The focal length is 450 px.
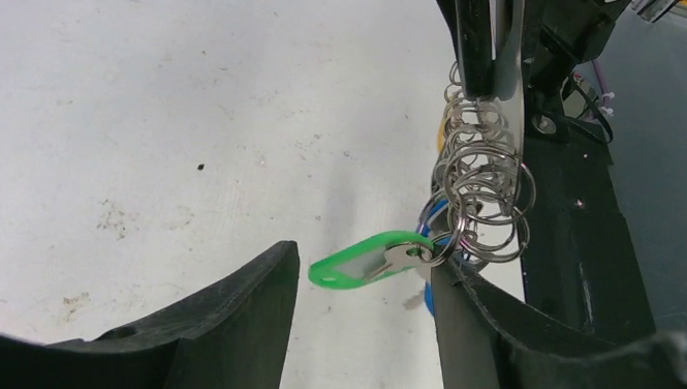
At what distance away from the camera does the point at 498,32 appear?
13.7 cm

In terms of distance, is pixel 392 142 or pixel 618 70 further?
pixel 618 70

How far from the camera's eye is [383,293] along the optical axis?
367 millimetres

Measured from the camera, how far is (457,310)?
0.308 feet

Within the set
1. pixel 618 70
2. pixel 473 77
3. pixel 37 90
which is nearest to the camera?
pixel 473 77

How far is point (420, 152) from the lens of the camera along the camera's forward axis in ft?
1.502

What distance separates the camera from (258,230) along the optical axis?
376mm

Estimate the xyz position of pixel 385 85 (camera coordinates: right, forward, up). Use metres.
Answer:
(0.049, 0.501, 0.122)

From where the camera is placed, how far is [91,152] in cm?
38.6

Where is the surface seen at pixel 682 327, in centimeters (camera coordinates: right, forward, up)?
(32.8, 40.2, -12.9)

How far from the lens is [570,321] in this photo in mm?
384

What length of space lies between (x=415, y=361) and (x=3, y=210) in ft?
1.076

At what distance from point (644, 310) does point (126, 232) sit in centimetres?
46.4

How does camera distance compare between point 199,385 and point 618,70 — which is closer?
point 199,385

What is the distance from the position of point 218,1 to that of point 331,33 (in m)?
0.131

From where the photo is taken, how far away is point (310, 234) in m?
0.384

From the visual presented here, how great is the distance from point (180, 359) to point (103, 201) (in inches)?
13.51
